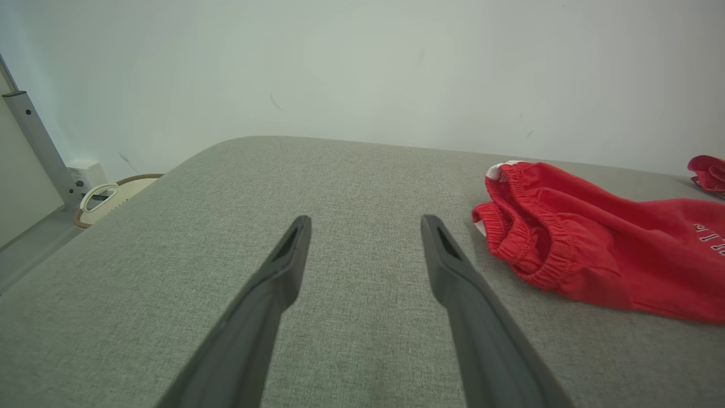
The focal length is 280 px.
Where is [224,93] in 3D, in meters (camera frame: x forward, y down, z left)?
(0.597, -0.268, 0.303)

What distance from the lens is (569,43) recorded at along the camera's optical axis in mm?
490

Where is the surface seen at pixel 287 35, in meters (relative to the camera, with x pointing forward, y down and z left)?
(0.535, -0.354, 0.148)

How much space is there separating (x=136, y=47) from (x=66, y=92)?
0.249 metres

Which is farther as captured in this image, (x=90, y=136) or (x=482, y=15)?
(x=90, y=136)

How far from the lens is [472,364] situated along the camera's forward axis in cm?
6.3

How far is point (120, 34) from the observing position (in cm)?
55.8

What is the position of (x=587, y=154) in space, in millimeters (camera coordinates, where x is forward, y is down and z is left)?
(585, -132, -495)

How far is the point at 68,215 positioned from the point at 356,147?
813 millimetres

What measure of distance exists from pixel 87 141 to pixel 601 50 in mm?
1190

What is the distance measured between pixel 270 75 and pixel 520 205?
21.82 inches

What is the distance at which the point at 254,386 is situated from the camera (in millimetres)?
62

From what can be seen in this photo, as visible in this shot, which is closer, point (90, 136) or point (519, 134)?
point (519, 134)

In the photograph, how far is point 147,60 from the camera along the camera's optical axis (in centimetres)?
57.7

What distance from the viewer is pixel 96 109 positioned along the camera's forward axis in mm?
640

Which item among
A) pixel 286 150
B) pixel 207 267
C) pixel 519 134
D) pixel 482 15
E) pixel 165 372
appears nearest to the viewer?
pixel 165 372

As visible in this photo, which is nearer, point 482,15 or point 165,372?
point 165,372

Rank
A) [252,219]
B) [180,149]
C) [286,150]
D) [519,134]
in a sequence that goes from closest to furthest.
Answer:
[252,219] → [286,150] → [519,134] → [180,149]

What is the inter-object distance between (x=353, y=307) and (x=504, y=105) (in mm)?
552

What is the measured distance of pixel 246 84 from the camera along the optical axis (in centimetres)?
58.5

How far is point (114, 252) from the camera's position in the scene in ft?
0.750

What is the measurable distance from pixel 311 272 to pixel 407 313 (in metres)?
0.078

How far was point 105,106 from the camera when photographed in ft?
2.083
